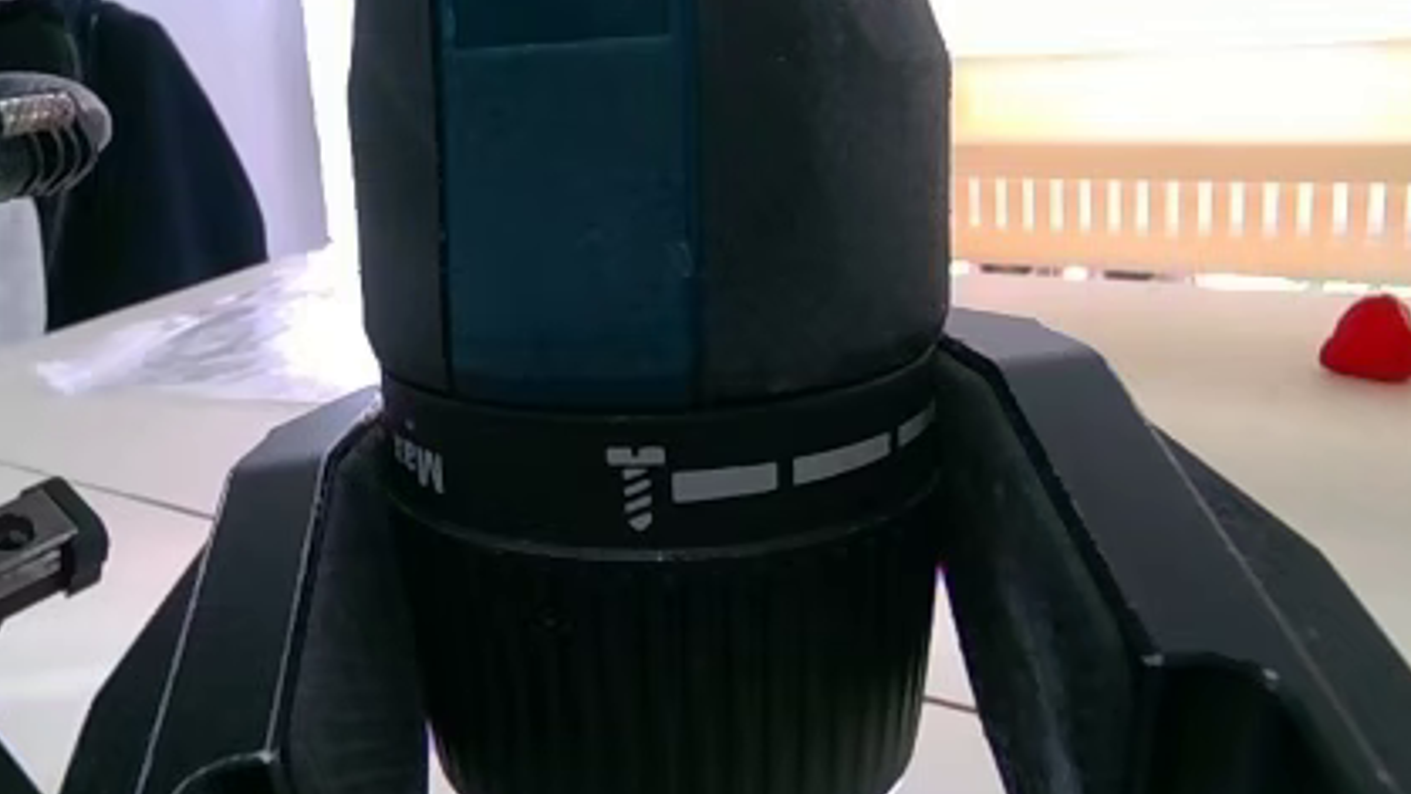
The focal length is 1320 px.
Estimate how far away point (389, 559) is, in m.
0.086
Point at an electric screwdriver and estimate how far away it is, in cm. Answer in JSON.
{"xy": [653, 76], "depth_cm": 7.0}
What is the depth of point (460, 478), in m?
0.079
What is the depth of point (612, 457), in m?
0.075
